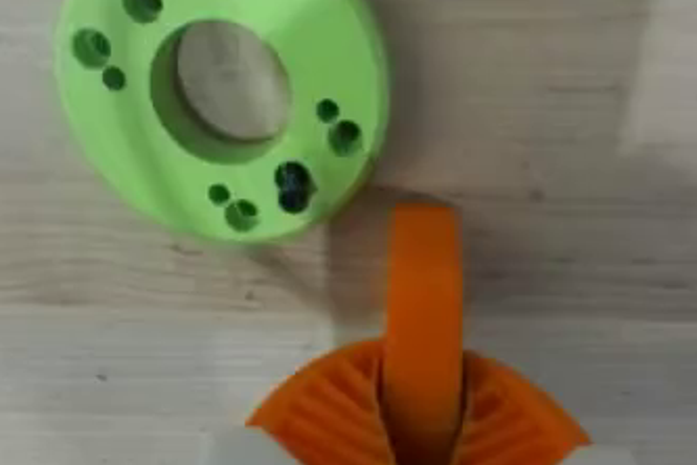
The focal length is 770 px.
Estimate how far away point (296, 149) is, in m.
0.210
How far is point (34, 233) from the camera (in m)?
0.247
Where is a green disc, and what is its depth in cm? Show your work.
Location: (231, 189)
Endpoints: (63, 99), (388, 99)
Size in pixels = 388 - 63 = 325 px
Actual size ≈ 8.7 cm
Depth = focal length × actual size / size in pixels = 770 × 8.7 / 325 = 20.6 cm
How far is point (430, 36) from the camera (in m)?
0.214
